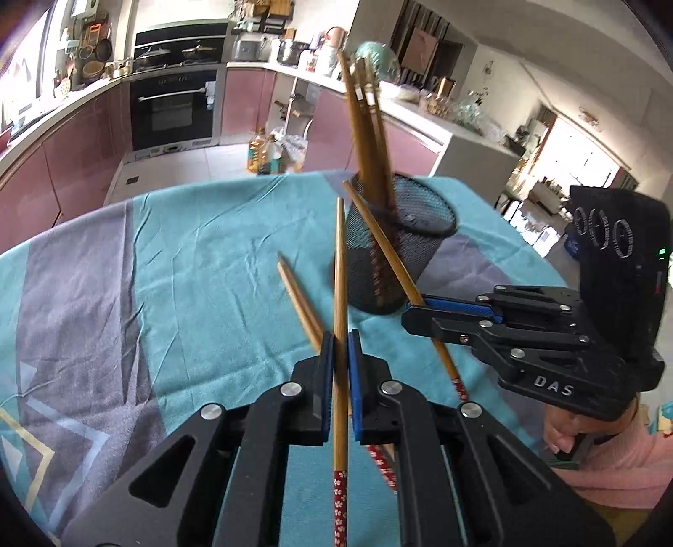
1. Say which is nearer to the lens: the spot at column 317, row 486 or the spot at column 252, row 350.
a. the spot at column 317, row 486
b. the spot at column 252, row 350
a.
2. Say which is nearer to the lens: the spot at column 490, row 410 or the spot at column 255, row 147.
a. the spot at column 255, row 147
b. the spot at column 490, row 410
b.
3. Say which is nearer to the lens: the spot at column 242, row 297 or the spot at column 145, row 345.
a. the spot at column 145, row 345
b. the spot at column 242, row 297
a.
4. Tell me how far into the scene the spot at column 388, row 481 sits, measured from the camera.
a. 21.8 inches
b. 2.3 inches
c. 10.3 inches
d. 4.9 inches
d.
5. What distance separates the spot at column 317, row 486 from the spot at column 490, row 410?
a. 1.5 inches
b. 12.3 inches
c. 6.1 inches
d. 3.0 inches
c.
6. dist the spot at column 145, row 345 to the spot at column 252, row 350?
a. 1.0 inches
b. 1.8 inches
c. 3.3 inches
c.
